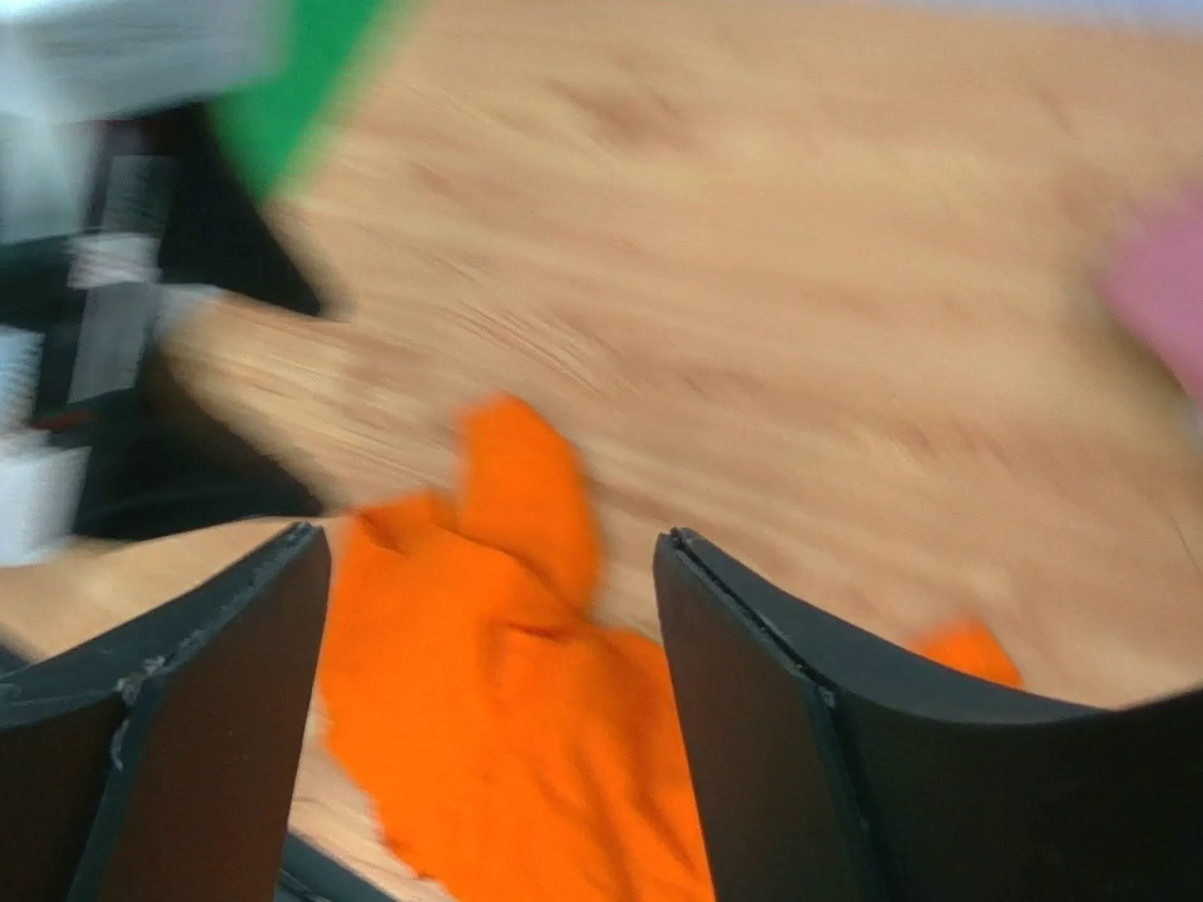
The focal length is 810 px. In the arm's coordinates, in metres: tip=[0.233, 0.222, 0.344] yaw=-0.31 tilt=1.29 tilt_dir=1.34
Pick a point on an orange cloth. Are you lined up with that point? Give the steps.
Orange cloth: at (505, 728)
Where the gripper would land if lowered vertically: (661, 702)
Gap right in the picture: about -0.083 m
Gap up in the picture: about -0.014 m
Picture right, in the arm's axes = (cos(yaw), sin(yaw)) = (cos(-0.31), sin(-0.31)) = (0.952, -0.305)
Picture up, in the arm's axes = (-sin(yaw), cos(yaw)) = (0.305, 0.952)
Move = gap right * picture right + gap up * picture up = -0.083 * (0.952, -0.305) + (-0.014) * (0.305, 0.952) = (-0.083, 0.012) m
Goal = tip + move = (0.233, 0.222) + (-0.083, 0.012) = (0.150, 0.234) m
Distance to move = sqrt((-0.083)^2 + 0.012^2) = 0.084 m
Lined up (within 0.02 m)? 0.084 >= 0.02, so no
